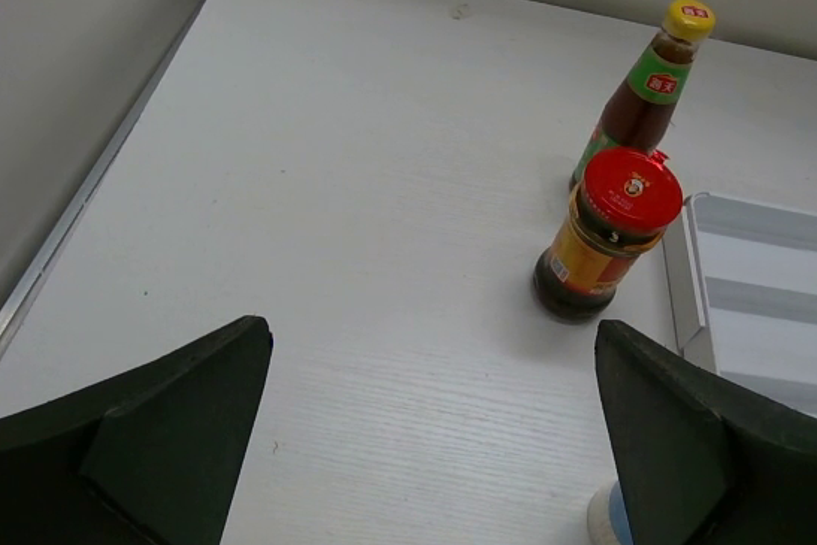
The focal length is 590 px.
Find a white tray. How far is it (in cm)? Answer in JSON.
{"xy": [808, 308], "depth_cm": 49.2}
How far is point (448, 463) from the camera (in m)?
0.39
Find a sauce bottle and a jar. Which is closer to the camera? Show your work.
Sauce bottle: at (638, 111), depth ~ 44.0 cm
Jar: at (629, 196), depth ~ 36.4 cm
Compare the depths: 36.4 < 44.0
Closer: jar
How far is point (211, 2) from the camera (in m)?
0.60
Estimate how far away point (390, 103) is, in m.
0.57
